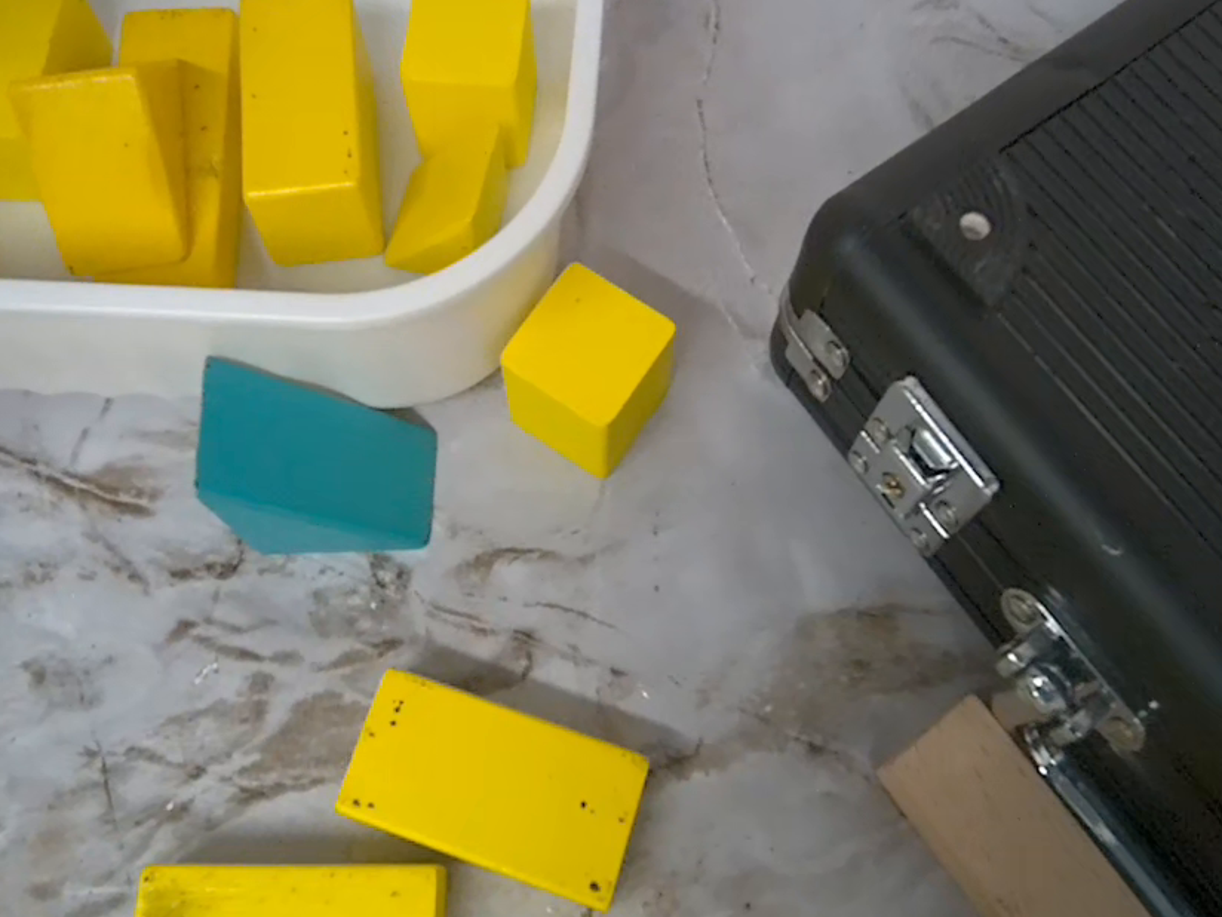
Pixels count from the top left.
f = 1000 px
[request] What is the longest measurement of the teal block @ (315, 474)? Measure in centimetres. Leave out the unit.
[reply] 5.5
